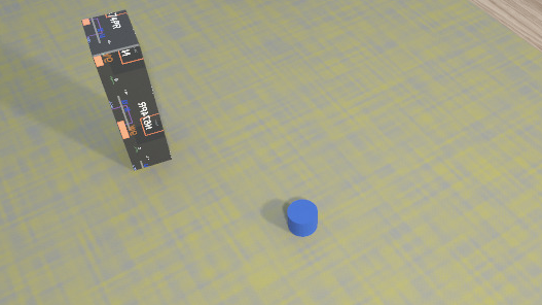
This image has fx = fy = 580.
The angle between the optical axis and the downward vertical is 42°.
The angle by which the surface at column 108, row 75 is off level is 90°.
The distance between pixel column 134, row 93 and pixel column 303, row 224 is 129 mm.
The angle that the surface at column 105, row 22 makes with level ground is 0°.
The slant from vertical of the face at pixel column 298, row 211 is 90°.
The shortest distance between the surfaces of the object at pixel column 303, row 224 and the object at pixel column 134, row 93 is 97 mm.
